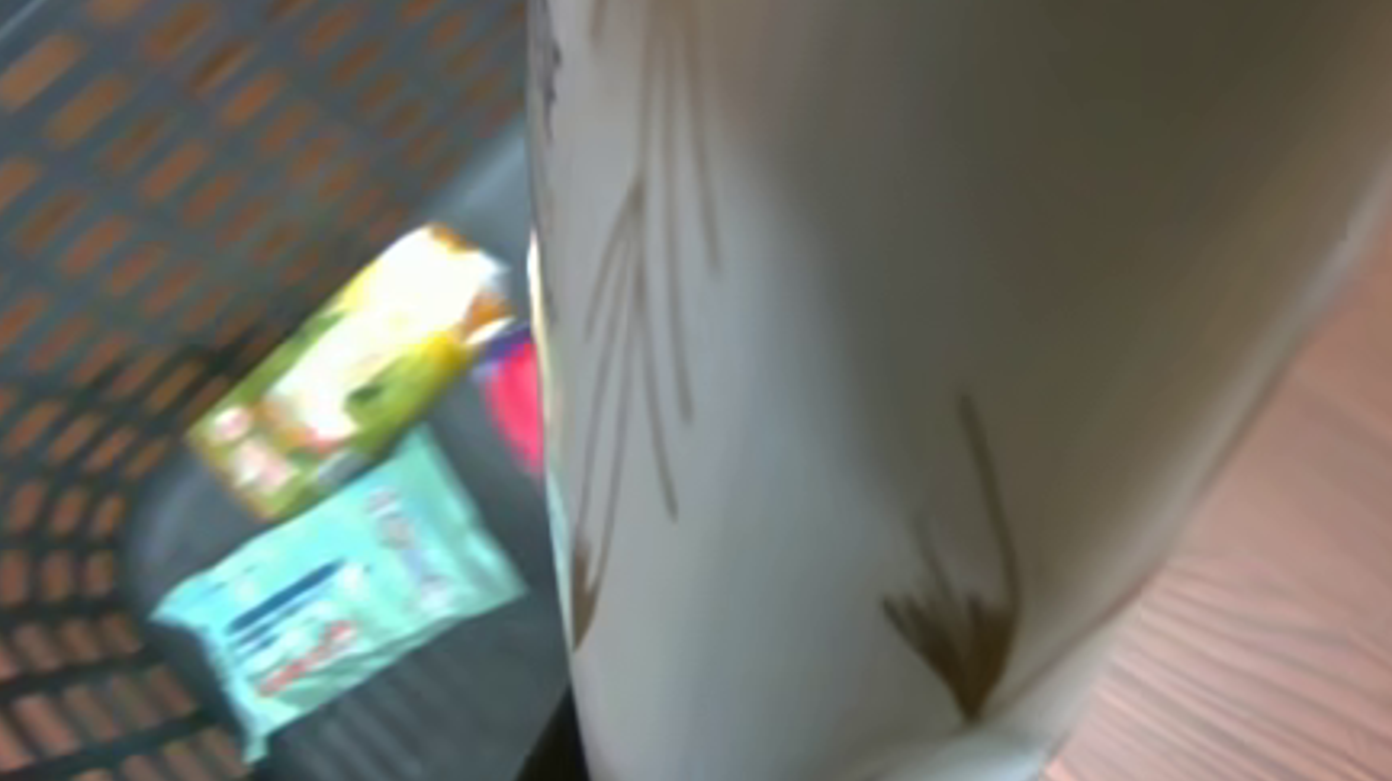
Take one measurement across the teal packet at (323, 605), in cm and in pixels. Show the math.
Actual span: about 12.0 cm
Opposite edges: (218, 674), (472, 509)
Span in the image = sqrt((472 - 218)^2 + (674 - 509)^2) = 303 px
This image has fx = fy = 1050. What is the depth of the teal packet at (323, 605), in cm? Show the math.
Distance from the camera = focal length * actual span / span in the image = 1050 * 12.0 / 303 = 41.6 cm
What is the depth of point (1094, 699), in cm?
46.3
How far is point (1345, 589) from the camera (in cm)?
47.2
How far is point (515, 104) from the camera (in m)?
0.493
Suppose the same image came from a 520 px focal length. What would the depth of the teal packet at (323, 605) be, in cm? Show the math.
Distance from the camera = focal length * actual span / span in the image = 520 * 12.0 / 303 = 20.6 cm
